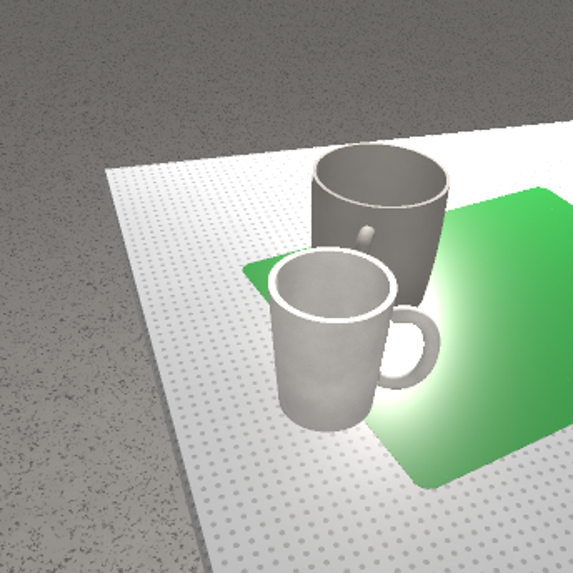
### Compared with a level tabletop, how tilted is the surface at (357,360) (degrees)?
86 degrees.

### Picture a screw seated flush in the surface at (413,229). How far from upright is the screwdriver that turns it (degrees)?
89 degrees.

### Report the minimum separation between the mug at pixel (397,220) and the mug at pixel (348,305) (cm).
1.0 cm.

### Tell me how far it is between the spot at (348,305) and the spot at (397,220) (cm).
6.6 cm.

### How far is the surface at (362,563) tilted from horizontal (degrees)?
0 degrees.

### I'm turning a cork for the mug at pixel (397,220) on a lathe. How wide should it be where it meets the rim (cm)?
9.0 cm.

